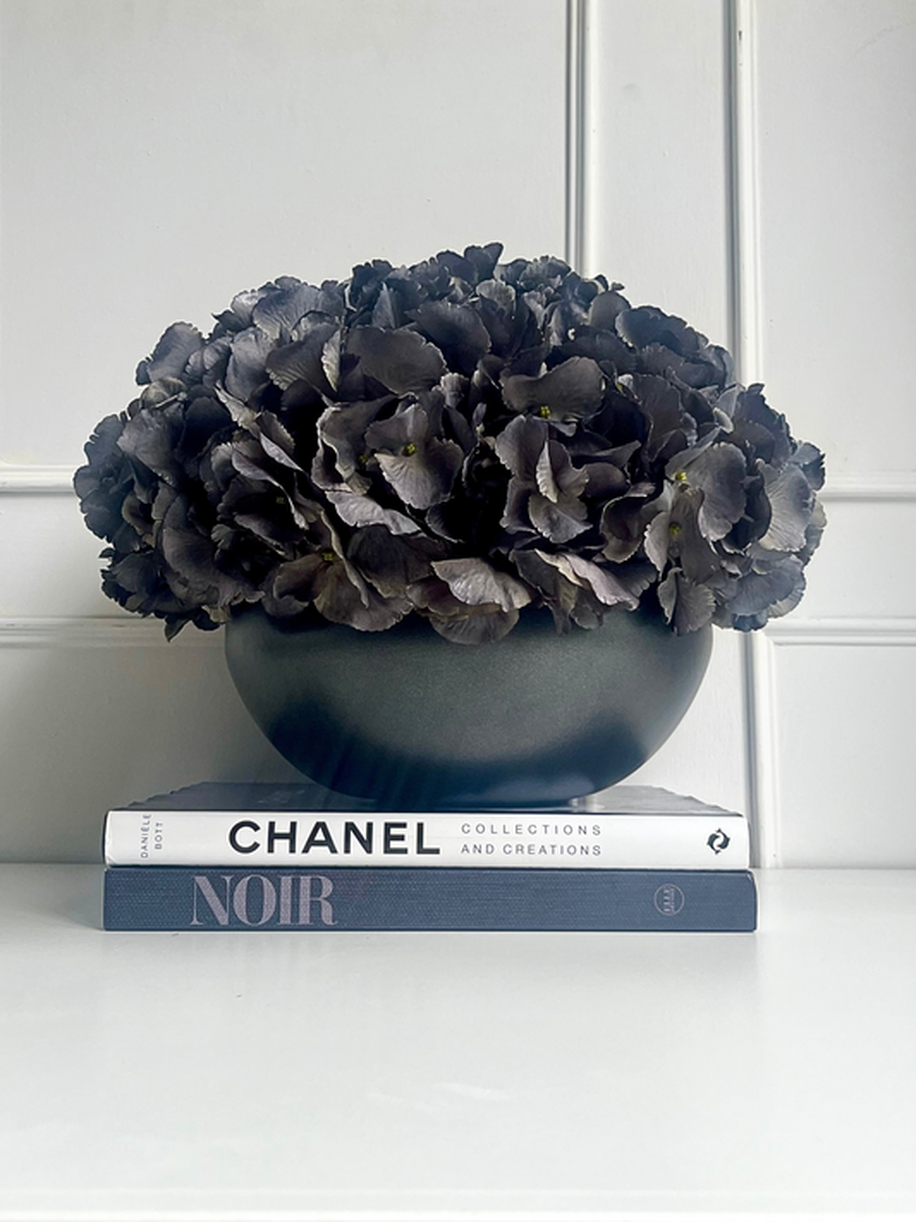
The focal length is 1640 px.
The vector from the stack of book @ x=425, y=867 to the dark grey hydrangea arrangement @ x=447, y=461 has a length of 18.1 centimetres.
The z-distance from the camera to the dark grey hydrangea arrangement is 71.3 centimetres.
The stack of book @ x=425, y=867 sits 73.5 centimetres from the camera.
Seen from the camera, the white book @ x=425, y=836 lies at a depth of 73.4 centimetres.
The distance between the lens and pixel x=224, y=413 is 75.1 centimetres.
